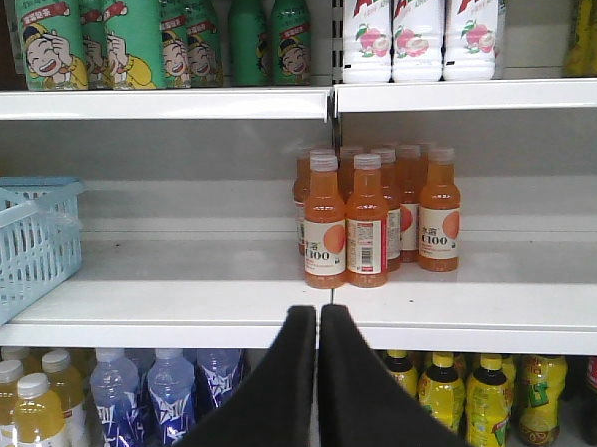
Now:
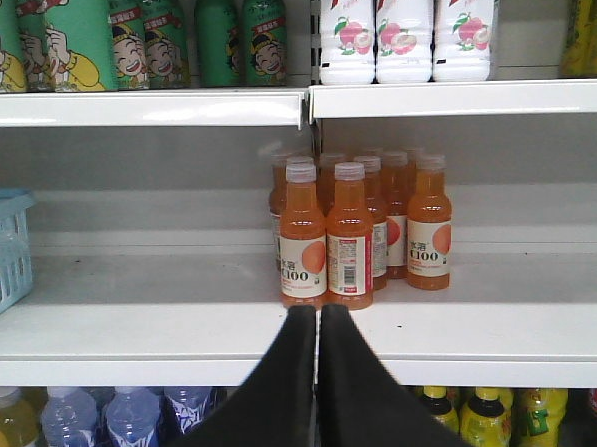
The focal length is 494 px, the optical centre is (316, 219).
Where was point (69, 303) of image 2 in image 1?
[115, 279]
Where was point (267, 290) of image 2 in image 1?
[291, 270]
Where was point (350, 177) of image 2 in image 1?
[368, 167]
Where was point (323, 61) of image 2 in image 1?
[345, 63]
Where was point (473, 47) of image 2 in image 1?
[479, 50]
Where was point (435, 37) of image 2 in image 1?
[445, 41]
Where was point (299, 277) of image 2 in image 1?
[321, 257]
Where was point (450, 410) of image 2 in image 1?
[457, 379]
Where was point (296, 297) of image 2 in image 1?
[318, 275]
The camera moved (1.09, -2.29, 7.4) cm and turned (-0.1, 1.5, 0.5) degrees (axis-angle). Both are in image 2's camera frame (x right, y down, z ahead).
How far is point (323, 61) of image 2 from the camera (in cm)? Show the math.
Same point in image 1: (345, 63)
Lens distortion: small
With the camera's turn undone = (345, 63) rotated by (0.1, -1.5, -0.5) degrees = (331, 62)
Disparity in x = 331 - 323 = 8 px, too small to triangulate
Estimated depth: about 55.4 cm
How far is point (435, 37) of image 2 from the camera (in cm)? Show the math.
Same point in image 1: (445, 41)
Lens distortion: small
With the camera's turn undone = (445, 41) rotated by (0.1, -1.5, -0.5) degrees = (430, 40)
Disparity in x = 430 - 435 = -5 px, too small to triangulate
Estimated depth: about 55.4 cm
